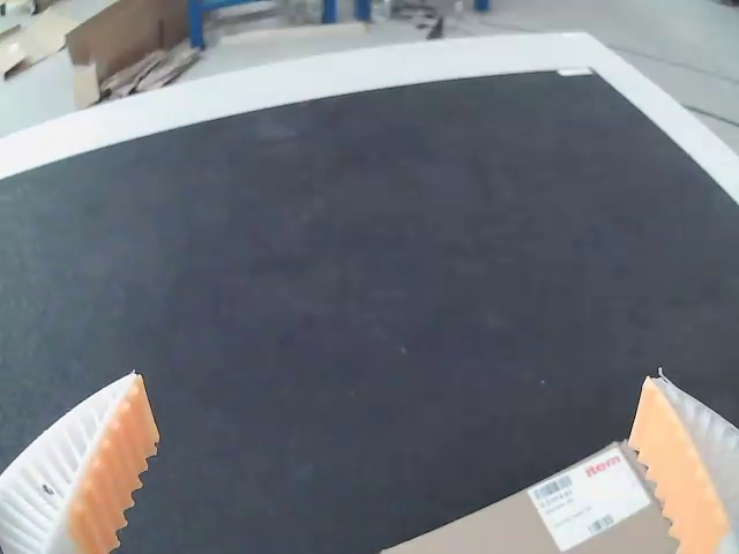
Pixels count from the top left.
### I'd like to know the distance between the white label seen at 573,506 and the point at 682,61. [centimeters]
348.4 cm

